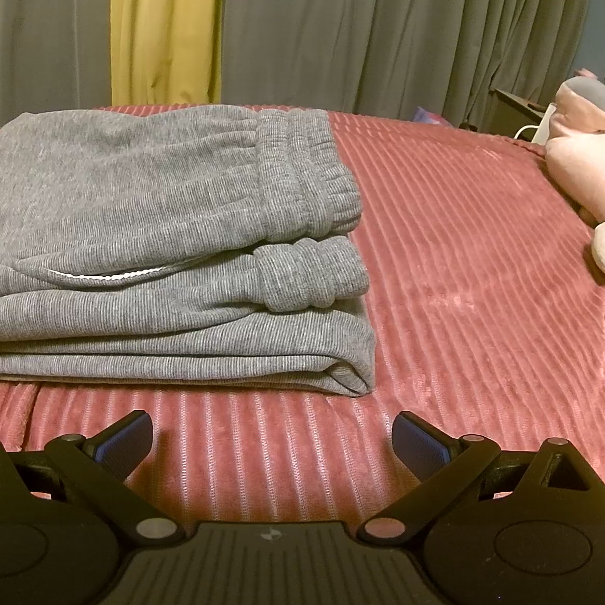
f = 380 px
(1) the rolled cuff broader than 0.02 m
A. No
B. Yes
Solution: B
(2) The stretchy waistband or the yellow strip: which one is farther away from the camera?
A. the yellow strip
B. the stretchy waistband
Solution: A
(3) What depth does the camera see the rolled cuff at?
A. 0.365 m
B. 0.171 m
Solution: B
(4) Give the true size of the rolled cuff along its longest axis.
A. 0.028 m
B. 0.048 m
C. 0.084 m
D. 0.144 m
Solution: B
